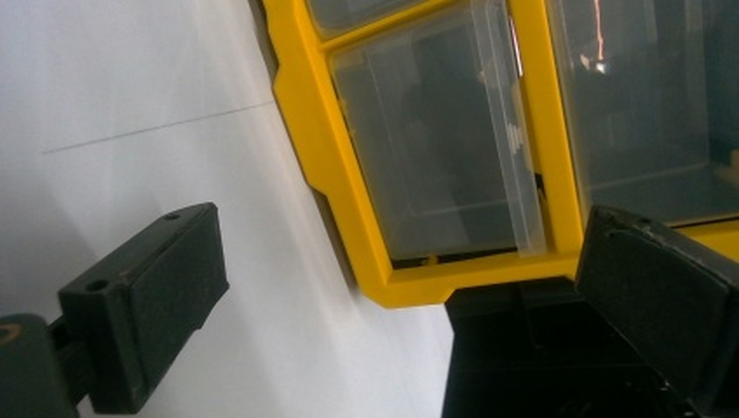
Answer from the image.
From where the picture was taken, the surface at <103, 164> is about 10.0 centimeters away.
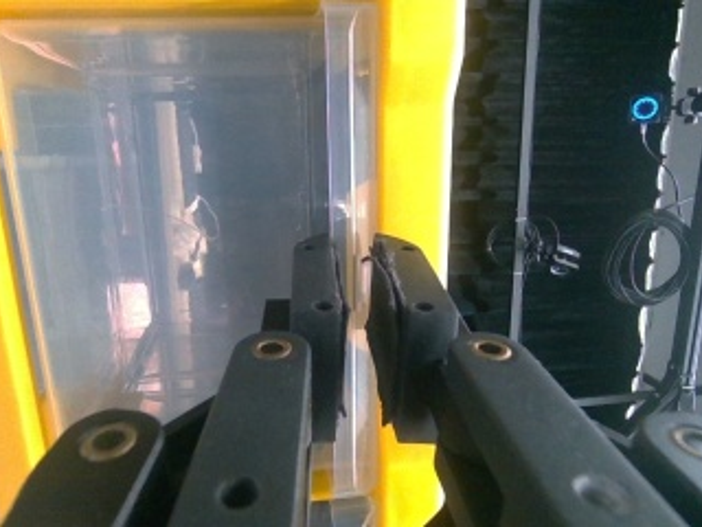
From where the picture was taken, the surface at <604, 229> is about 214.4 centimeters away.
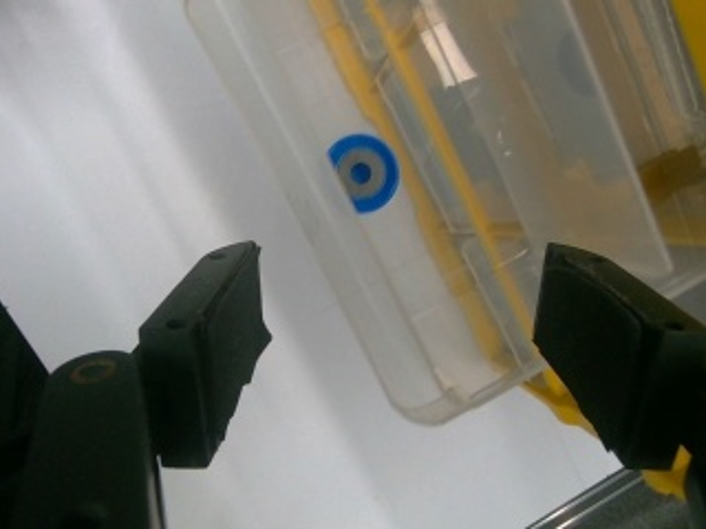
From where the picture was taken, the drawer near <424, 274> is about 41.5 centimeters away.
